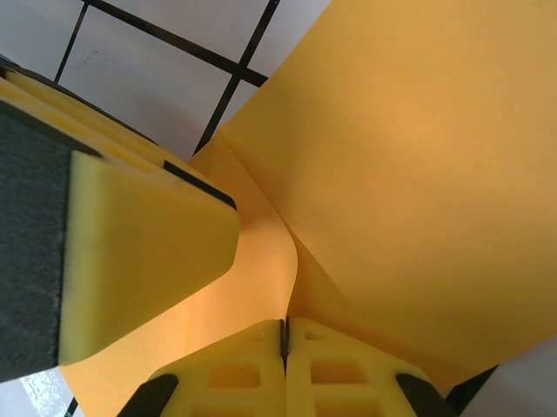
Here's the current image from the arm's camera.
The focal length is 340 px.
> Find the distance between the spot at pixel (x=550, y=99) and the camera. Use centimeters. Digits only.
7.2
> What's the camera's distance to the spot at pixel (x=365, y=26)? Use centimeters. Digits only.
9.3
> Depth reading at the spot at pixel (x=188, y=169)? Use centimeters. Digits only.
9.3
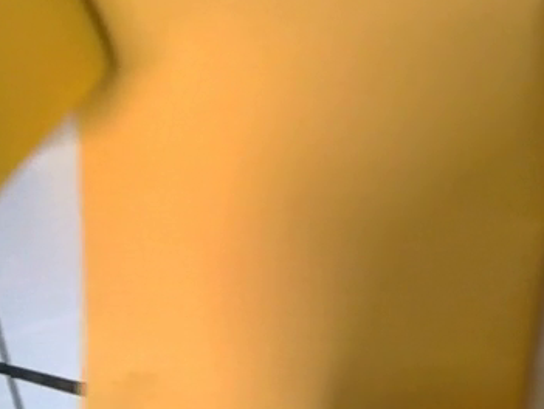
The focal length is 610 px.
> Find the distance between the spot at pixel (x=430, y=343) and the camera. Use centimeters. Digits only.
7.7
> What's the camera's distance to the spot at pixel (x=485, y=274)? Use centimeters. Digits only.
7.1
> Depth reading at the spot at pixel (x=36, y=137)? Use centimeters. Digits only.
9.7
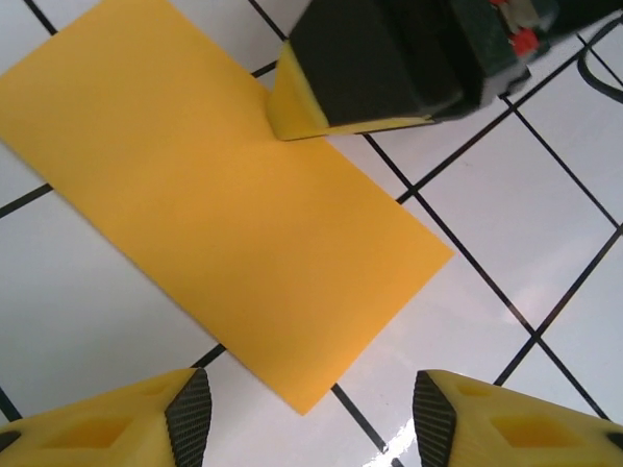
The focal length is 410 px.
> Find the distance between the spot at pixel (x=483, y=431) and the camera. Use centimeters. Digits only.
6.3
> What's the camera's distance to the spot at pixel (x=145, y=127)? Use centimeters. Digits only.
19.4
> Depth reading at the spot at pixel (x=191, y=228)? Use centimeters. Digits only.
18.5
